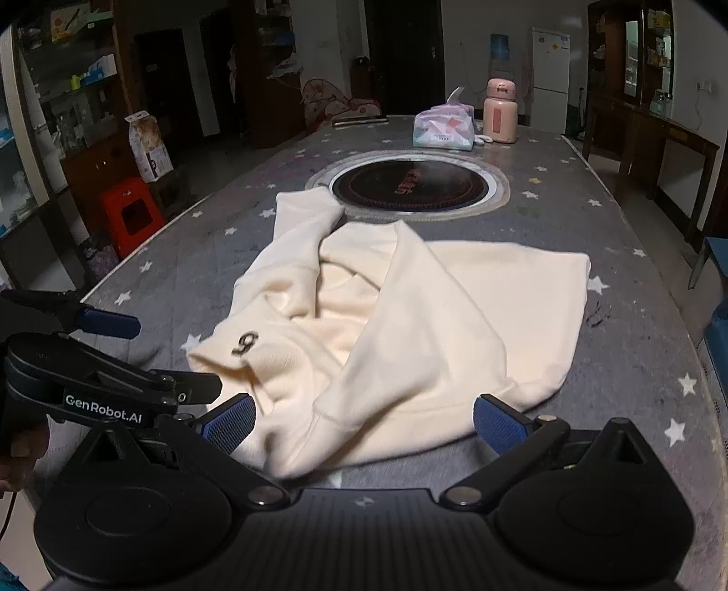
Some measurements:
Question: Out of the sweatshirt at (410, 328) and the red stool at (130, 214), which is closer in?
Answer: Out of the sweatshirt at (410, 328) and the red stool at (130, 214), closest to the camera is the sweatshirt.

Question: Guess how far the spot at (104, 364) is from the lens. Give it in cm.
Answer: From the lens, the spot at (104, 364) is about 12.0 centimeters away.

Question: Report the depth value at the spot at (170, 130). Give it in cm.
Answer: The distance from the camera to the spot at (170, 130) is 362.9 centimeters.

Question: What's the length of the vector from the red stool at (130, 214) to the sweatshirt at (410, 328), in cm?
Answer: Measured point to point, the red stool at (130, 214) and the sweatshirt at (410, 328) are 203.5 centimeters apart.

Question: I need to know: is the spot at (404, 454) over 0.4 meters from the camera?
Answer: No

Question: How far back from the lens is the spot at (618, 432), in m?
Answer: The range from the camera to the spot at (618, 432) is 0.068 meters.

